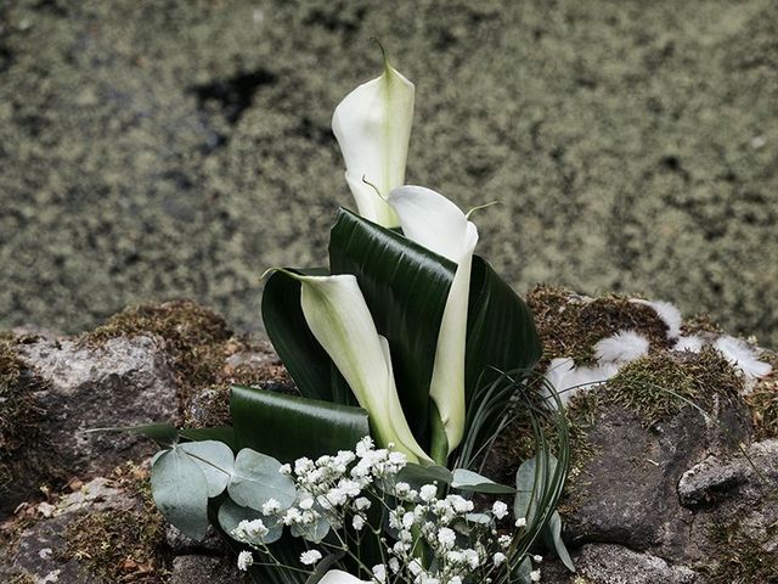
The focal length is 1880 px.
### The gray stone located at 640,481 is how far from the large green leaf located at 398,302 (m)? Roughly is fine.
0.2

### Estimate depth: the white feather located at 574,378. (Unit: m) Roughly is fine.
1.5

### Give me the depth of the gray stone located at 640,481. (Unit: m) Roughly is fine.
1.4

